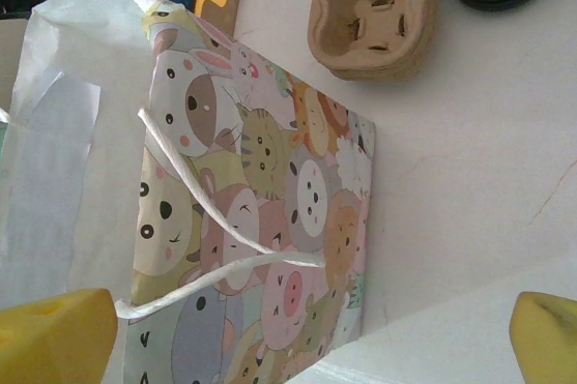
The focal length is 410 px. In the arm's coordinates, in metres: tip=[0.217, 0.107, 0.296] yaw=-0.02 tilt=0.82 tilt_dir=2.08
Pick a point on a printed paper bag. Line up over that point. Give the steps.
Printed paper bag: at (258, 215)
Spot straight below the gripper: (474, 270)
Gap right in the picture ≈ -0.083 m
Gap up in the picture ≈ 0.032 m
Picture right, in the arm's axes = (cos(yaw), sin(yaw)) = (cos(-0.02), sin(-0.02)) = (1.000, -0.020)
Picture up, in the arm's axes = (-sin(yaw), cos(yaw)) = (0.020, 1.000)
Move = gap right * picture right + gap up * picture up = -0.083 * (1.000, -0.020) + 0.032 * (0.020, 1.000) = (-0.082, 0.034) m
Goal = tip + move = (0.217, 0.107) + (-0.082, 0.034) = (0.135, 0.141) m
Length of the move = sqrt((-0.082)^2 + 0.034^2) = 0.089 m
Lined up already (within 0.02 m)? 0.089 >= 0.02, so no
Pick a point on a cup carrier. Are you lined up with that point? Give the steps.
Cup carrier: at (376, 9)
Spot straight below the gripper: (474, 270)
Gap right in the picture ≈ -0.064 m
Gap up in the picture ≈ 0.237 m
Picture right, in the arm's axes = (cos(yaw), sin(yaw)) = (cos(-0.02), sin(-0.02)) = (1.000, -0.020)
Picture up, in the arm's axes = (-sin(yaw), cos(yaw)) = (0.020, 1.000)
Move = gap right * picture right + gap up * picture up = -0.064 * (1.000, -0.020) + 0.237 * (0.020, 1.000) = (-0.059, 0.238) m
Goal = tip + move = (0.217, 0.107) + (-0.059, 0.238) = (0.158, 0.345) m
Length of the move = sqrt((-0.059)^2 + 0.238^2) = 0.245 m
Lined up (within 0.02 m)? 0.245 >= 0.02, so no
